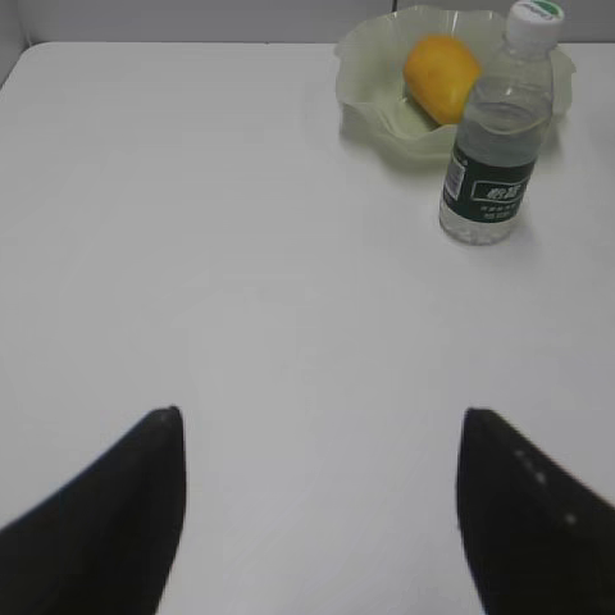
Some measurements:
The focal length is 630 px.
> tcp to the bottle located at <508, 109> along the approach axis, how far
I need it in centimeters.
approx. 31.4 cm
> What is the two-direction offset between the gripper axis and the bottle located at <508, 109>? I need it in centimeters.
12.3 cm right / 3.6 cm up
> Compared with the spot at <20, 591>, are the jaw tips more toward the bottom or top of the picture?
top
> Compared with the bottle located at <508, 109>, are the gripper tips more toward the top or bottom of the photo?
bottom
